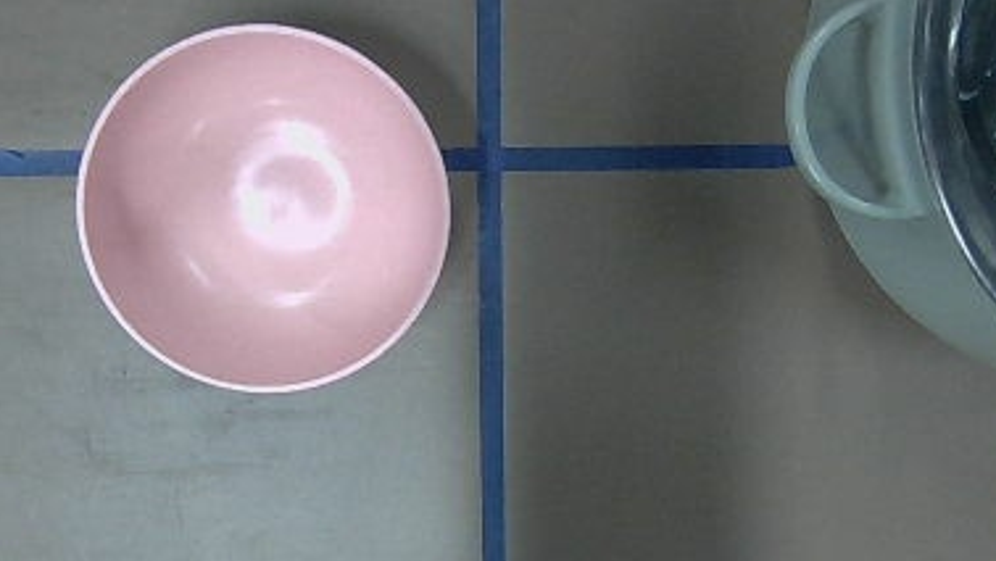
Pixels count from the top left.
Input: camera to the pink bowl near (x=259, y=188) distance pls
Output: Approximately 49 cm
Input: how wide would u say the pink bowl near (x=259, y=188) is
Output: Approximately 13 cm
